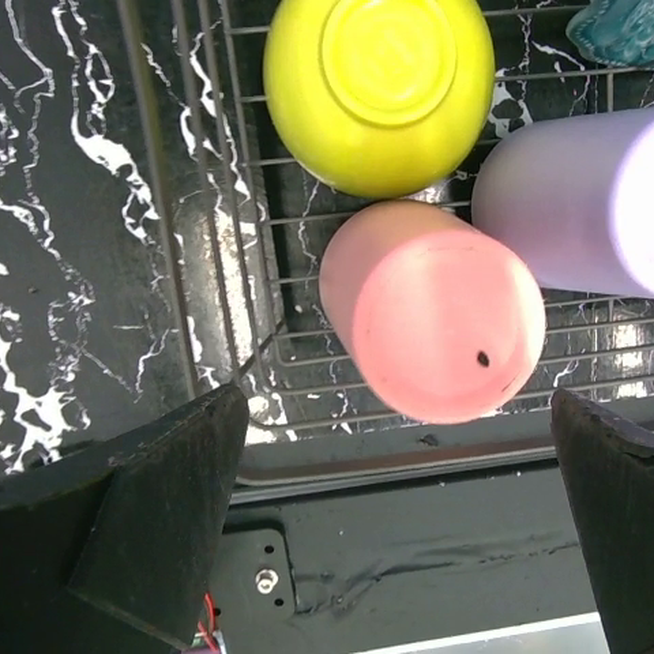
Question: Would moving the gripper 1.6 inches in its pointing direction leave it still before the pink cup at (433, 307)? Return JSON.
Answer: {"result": false}

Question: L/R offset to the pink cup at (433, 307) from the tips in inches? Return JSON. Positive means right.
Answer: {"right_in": 0.4}

